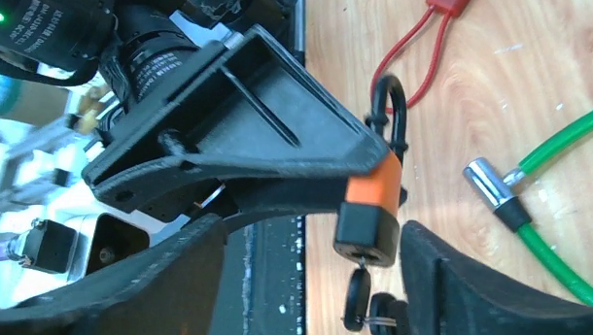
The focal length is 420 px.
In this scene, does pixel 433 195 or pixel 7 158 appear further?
pixel 7 158

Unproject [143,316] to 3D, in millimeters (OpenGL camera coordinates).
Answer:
(-31, -31, -87)

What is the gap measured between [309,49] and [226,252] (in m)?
0.25

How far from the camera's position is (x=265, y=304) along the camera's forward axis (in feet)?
1.34

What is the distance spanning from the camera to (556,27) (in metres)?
0.32

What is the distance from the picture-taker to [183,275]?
0.11m

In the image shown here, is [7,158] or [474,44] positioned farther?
[7,158]

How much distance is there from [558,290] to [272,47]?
0.24 meters

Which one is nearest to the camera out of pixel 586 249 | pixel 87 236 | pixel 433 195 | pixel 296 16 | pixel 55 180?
pixel 87 236

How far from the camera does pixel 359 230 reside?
149 millimetres

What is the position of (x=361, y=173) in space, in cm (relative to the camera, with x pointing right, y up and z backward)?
(2.4, -0.2, -15.4)

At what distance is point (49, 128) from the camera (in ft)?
2.79

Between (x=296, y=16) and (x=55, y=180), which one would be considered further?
(x=55, y=180)

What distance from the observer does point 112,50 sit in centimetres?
23.7

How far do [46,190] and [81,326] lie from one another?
2.695ft

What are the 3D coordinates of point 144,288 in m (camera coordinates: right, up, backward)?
(-0.032, -0.025, -0.089)

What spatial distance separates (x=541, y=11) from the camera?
0.34 m

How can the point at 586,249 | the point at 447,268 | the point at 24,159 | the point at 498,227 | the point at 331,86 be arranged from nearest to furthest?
the point at 447,268
the point at 586,249
the point at 498,227
the point at 331,86
the point at 24,159

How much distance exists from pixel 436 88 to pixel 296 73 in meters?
0.23

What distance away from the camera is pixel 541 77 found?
0.32 meters

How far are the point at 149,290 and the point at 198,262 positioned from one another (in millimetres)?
33

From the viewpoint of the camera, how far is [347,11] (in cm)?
47.9

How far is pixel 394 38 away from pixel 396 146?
0.892 ft
